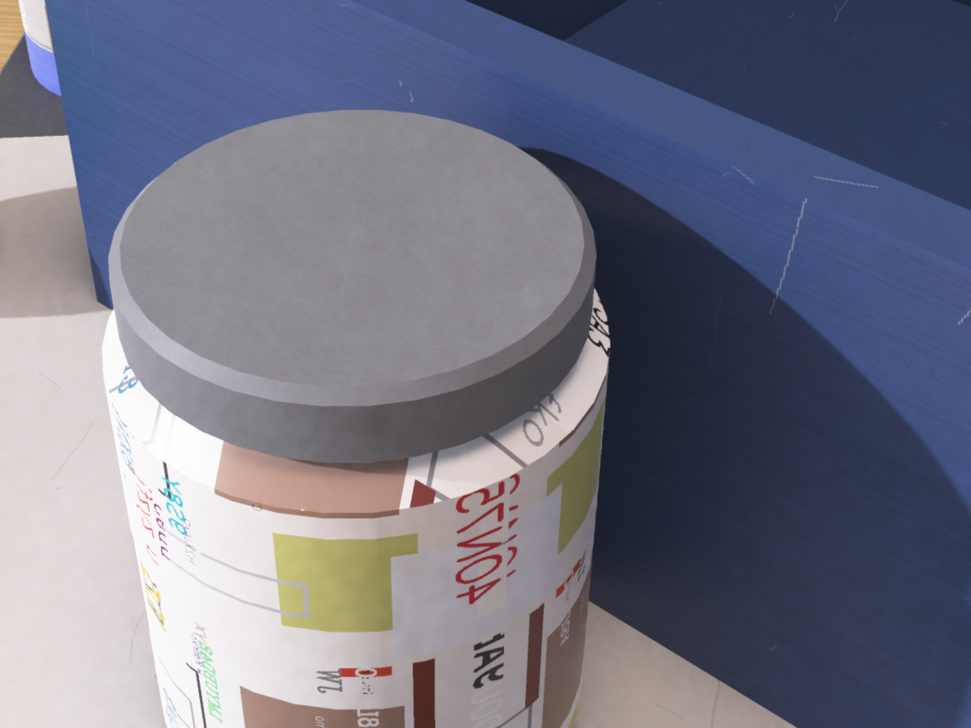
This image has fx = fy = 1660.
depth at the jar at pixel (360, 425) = 235 millimetres.
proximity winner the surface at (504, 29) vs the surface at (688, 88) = The surface at (504, 29).
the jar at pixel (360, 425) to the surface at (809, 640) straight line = 120 millimetres.
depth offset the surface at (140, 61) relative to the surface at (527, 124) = 68 millimetres.
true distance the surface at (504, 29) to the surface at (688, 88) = 218 millimetres.
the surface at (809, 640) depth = 314 millimetres.
